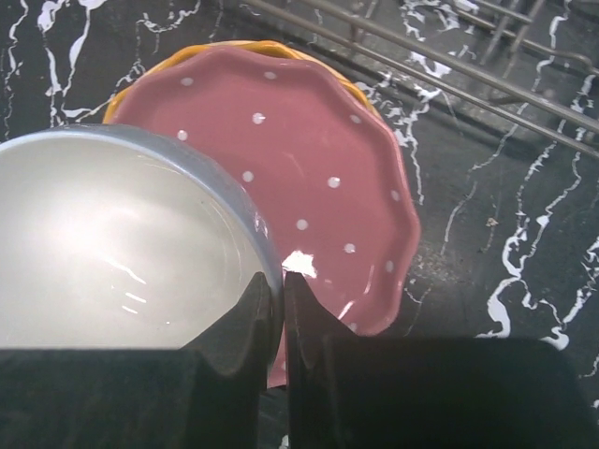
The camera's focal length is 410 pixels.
Which is more close to camera, the spot at pixel 470,261 or the spot at pixel 322,161?
The spot at pixel 322,161.

What is the distance between the spot at pixel 233,267 and the spot at pixel 74,89, measured point to point?
Approx. 21.1cm.

Find the distance between the spot at pixel 54,28 and the camera.
Approx. 27.1cm.

I want to know how far the spot at pixel 536,237 is from the camera.
Approx. 27.6cm.

For this image, determine the depth of the spot at pixel 74,89.
Approx. 28.1cm.

Camera distance of the spot at pixel 8,253?
Approx. 14.4cm.

